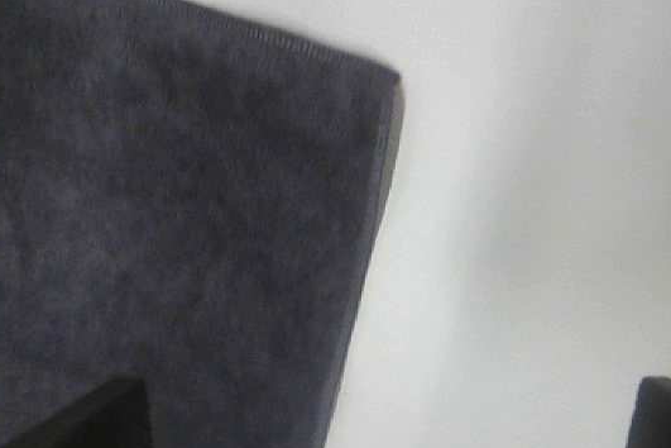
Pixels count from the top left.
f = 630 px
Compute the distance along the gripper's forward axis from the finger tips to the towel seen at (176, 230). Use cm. 17.3 cm
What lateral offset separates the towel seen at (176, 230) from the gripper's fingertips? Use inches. 3.7 in left
